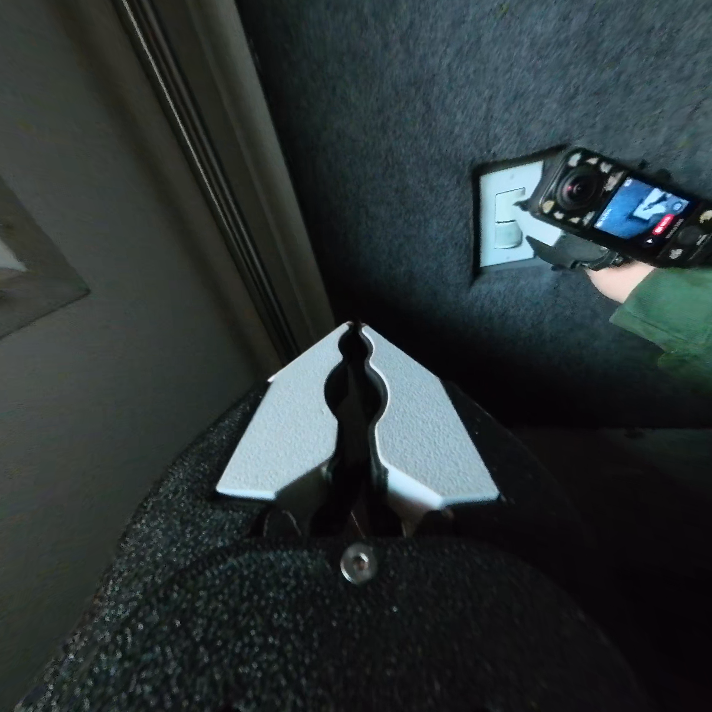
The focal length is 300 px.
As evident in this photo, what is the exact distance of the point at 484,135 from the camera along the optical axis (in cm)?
29.8

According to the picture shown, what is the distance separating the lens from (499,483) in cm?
6.6

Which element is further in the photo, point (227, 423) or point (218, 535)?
point (227, 423)

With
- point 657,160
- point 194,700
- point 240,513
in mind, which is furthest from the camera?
point 657,160

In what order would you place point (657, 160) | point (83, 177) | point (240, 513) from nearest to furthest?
point (240, 513) → point (83, 177) → point (657, 160)

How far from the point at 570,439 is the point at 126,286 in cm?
68.6

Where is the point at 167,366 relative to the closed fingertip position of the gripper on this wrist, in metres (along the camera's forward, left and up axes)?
(0.118, 0.171, -0.024)

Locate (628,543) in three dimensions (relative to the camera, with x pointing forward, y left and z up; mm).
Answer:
(524, -478, -329)

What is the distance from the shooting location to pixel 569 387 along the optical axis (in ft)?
1.565

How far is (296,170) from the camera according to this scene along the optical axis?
1.101ft

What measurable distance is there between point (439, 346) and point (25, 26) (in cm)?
46.5

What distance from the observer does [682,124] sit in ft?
0.904

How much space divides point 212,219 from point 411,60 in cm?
23.9

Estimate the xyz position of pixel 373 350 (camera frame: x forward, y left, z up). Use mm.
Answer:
(111, -6, 2)

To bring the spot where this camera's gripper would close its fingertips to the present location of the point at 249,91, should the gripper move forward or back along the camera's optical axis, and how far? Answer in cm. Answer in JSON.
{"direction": "forward", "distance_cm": 14.6}

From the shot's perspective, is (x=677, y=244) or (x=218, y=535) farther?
(x=677, y=244)

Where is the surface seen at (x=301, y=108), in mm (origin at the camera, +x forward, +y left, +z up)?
(302, 55, 251)

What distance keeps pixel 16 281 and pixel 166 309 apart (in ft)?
0.316

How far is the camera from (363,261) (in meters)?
0.390

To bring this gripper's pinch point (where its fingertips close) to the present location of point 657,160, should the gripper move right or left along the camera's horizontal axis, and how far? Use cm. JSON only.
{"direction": "right", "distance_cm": 29.7}

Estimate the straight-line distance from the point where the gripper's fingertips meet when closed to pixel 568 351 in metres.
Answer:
0.424

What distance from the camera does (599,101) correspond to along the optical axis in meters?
0.273

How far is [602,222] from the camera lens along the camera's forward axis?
0.194 meters

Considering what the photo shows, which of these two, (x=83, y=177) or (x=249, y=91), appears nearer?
(x=83, y=177)

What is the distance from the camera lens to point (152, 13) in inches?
8.99

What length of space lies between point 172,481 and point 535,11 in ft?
1.331

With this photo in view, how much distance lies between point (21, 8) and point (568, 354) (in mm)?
616
